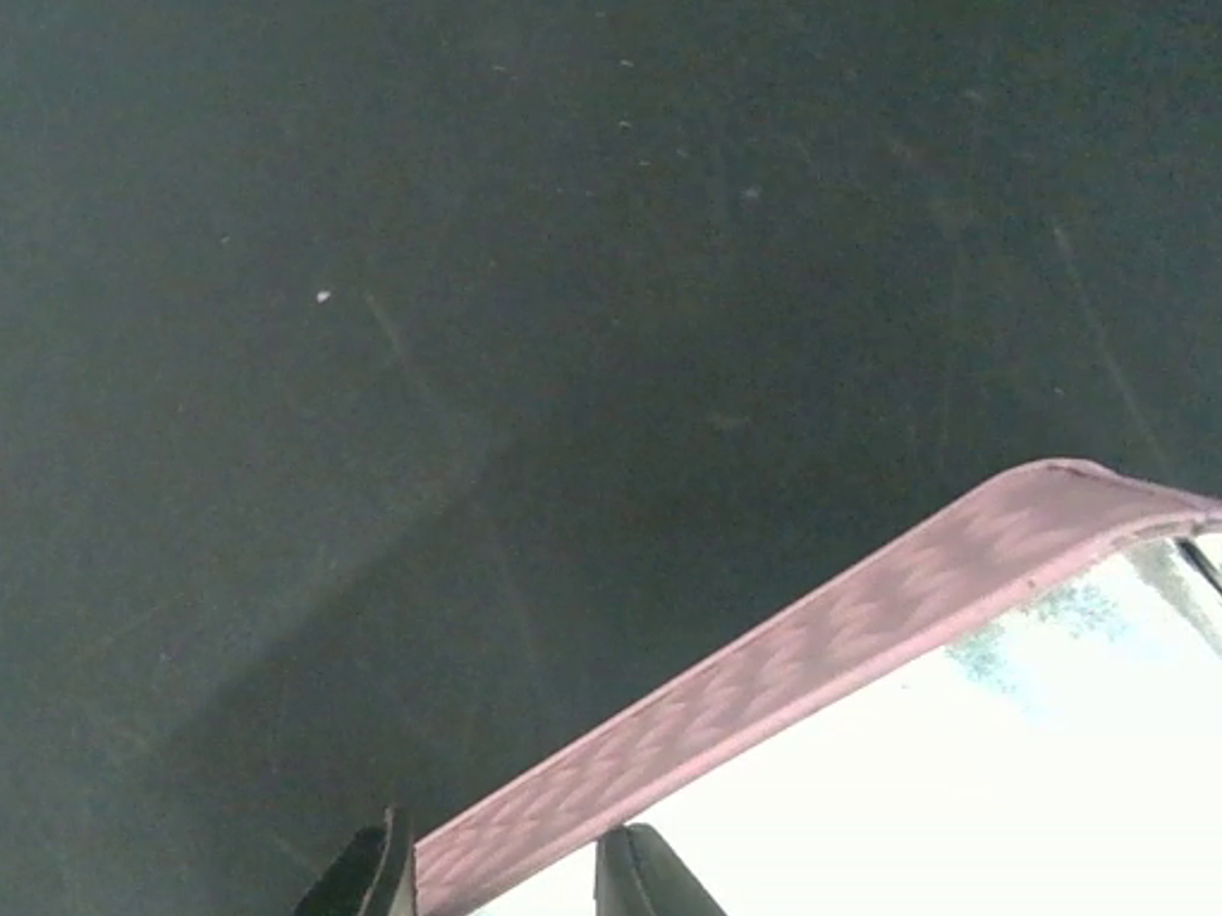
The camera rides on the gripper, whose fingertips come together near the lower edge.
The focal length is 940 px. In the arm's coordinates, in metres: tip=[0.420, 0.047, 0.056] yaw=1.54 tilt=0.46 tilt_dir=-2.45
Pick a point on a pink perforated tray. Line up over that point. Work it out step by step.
Pink perforated tray: at (1041, 522)
Spot straight below the gripper: (577, 773)
Error right in the image ≈ 0.052 m
Error up in the image ≈ 0.036 m
Image right, in the arm's axes = (cos(yaw), sin(yaw)) = (cos(1.54), sin(1.54)) = (0.031, 1.000)
Image up, in the arm's axes = (-sin(yaw), cos(yaw)) = (-1.000, 0.031)
Move = error right × image right + error up × image up = 0.052 × (0.031, 1.000) + 0.036 × (-1.000, 0.031) = (-0.034, 0.053) m
New position = tip + move = (0.420, 0.047) + (-0.034, 0.053) = (0.386, 0.100) m
Distance to move = √((-0.034)² + 0.053²) = 0.063 m
Lined up to begin with (within 0.02 m)? 0.063 ≥ 0.02, so no
